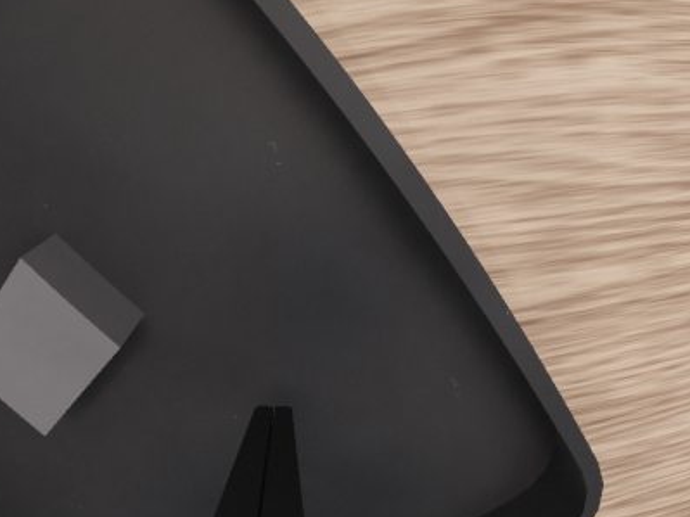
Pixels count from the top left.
1. How big is the sideways gap from the hand to the tray at (x=192, y=192), and which way? Answer in mm. Reply in plain English.
Just about 22 mm left.
2. depth of the block at (x=49, y=332)
Answer in mm. Reply in plain English.
Its depth is about 138 mm.
3. Should the hand be moved left or right to match up with the block at (x=49, y=332)? Reply in plain English.
It's left for the block at (x=49, y=332).
4. Pixel (x=166, y=75) is the target. How far do I shift sideways and vertically to align? Answer in mm. Reply in plain English.
28 mm left and 86 mm up should do it.
5. I'd like the distance from the camera to the tray at (x=192, y=192). Answer in mm. Reply in plain English.
Somewhere near 143 mm.
6. Which way, up or down in its own camera frame, should the end effector shift to point directly at the tray at (x=192, y=192)? Reply in plain English.
Camera frame says up.
7. What's the end-effector-frame vertical offset between the gripper's line and the block at (x=49, y=332)? Answer in mm. Reply in plain English.
I'd say 19 mm up.
